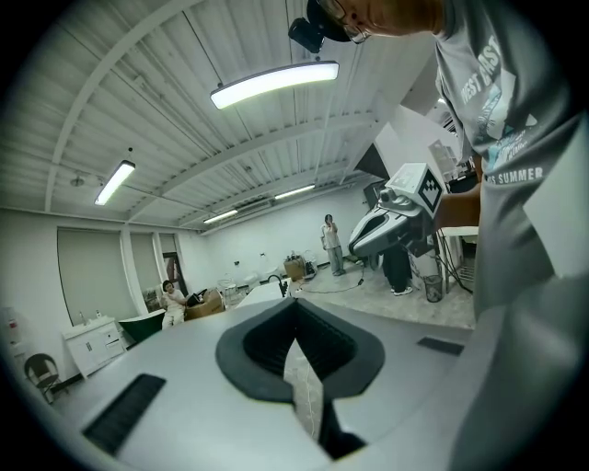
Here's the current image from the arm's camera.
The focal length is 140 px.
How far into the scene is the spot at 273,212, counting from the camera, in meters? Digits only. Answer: 4.78
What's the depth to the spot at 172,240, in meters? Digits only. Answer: 3.69
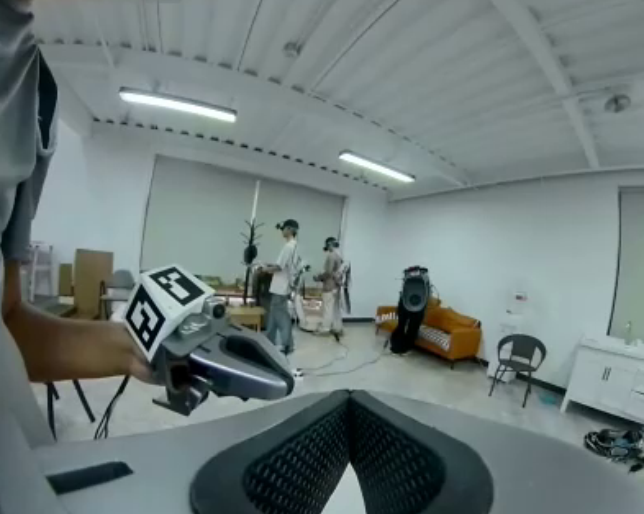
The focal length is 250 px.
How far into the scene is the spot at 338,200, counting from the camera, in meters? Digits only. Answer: 4.89
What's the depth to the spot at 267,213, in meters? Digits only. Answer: 4.39
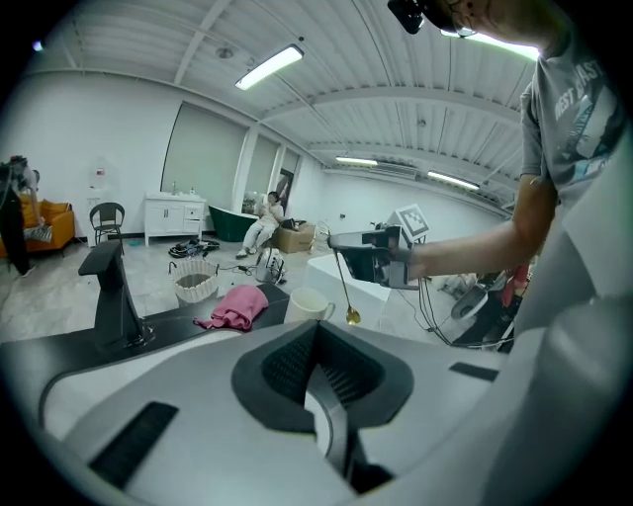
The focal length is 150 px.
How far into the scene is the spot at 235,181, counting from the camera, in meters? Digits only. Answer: 3.02
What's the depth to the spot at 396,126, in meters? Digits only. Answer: 2.04
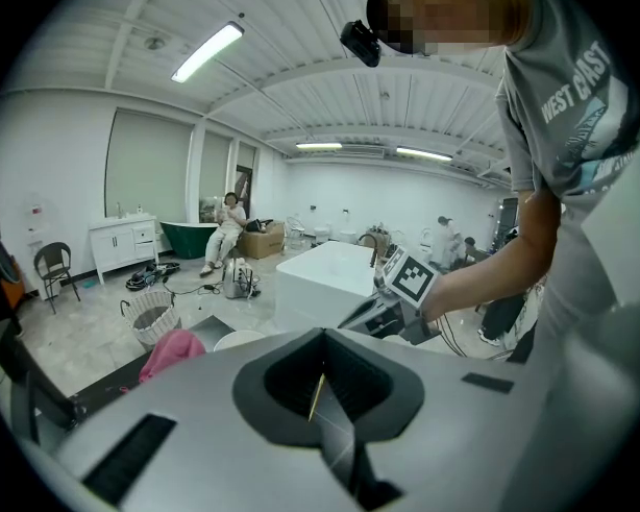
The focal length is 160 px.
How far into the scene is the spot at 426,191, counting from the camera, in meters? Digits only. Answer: 3.56
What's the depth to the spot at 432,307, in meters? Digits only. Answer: 0.23
